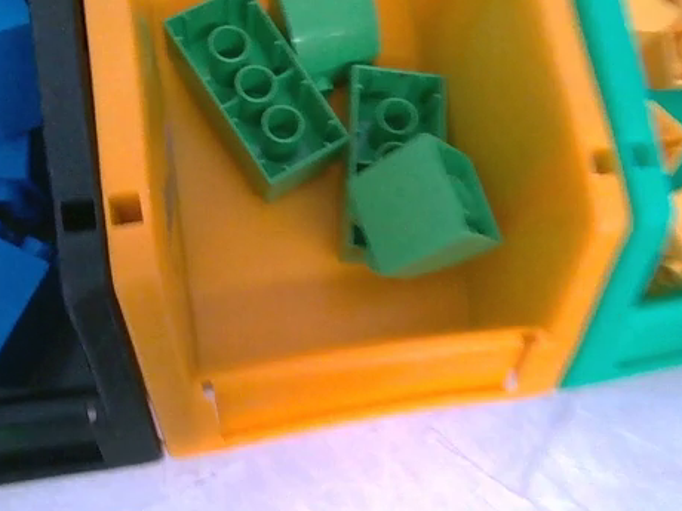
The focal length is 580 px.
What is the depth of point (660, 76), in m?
0.22
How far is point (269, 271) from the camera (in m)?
0.20
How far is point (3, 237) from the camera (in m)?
0.17
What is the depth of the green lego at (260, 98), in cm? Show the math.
Real size ≈ 6.5 cm
Endpoints: (200, 5), (311, 177)
Size in the image = √((311 − 200)² + (177 − 5)²) = 205 px
Distance = focal length × real size ÷ size in the image = 580 × 6.5 ÷ 205 = 18.4 cm
